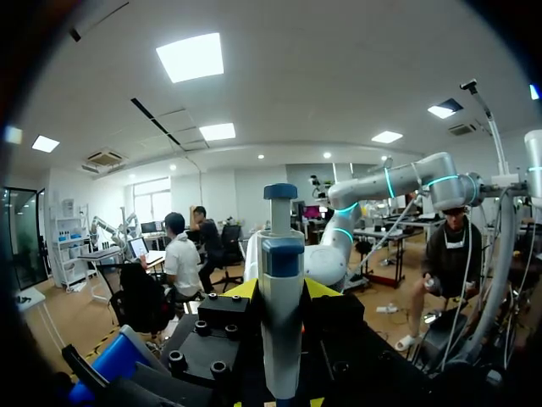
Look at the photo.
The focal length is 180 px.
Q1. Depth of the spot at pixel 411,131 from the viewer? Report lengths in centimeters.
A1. 291.5

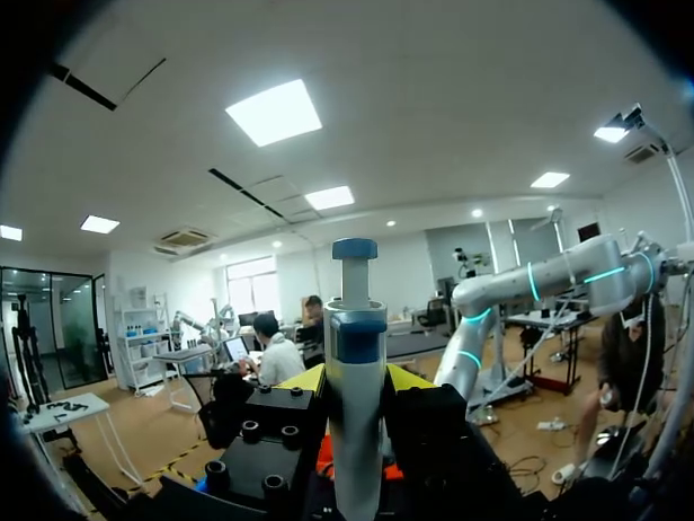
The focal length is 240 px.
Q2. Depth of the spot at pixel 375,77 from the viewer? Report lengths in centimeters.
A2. 129.4

